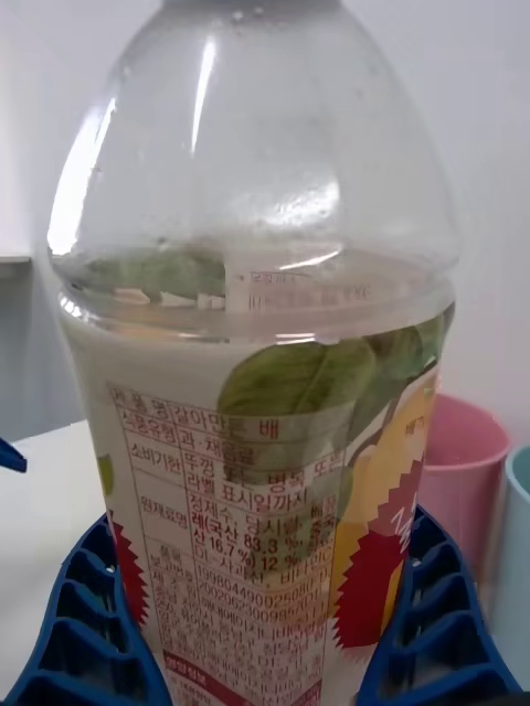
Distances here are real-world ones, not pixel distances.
How far is the spot at pixel (x=500, y=143) to the spot at pixel (x=19, y=538)? Close to 72.8cm.
Quick one: depth of the spot at pixel (x=488, y=120)? Its depth is about 43.5cm.
How much distance lies between the spot at pixel (x=460, y=402) and the spot at pixel (x=473, y=201), point to point? About 21.7cm.
Can you tell me whether the spot at pixel (x=19, y=538) or the spot at pixel (x=500, y=143) is closer to the camera? It's the spot at pixel (x=500, y=143).
